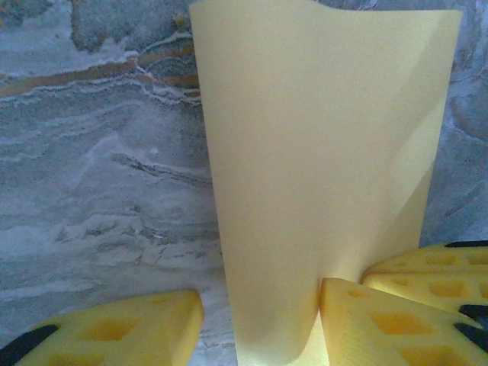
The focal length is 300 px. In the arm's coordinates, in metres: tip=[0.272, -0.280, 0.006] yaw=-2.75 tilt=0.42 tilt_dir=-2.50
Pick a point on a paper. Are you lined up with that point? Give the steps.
Paper: at (319, 153)
Going straight down, the gripper lands at: (252, 296)
Error right in the picture ≈ 0.020 m
Error up in the picture ≈ 0.044 m
Picture right, in the arm's axes = (cos(yaw), sin(yaw)) = (cos(-2.75), sin(-2.75)) = (-0.924, -0.382)
Picture up, in the arm's axes = (-sin(yaw), cos(yaw)) = (0.382, -0.924)
Move = error right · picture right + error up · picture up = 0.020 · (-0.924, -0.382) + 0.044 · (0.382, -0.924) = (-0.002, -0.048) m
New position = tip + move = (0.272, -0.280) + (-0.002, -0.048) = (0.270, -0.328) m
Length of the move = √((-0.002)² + (-0.048)²) = 0.048 m
Lined up (within 0.02 m)? 0.048 ≥ 0.02, so no
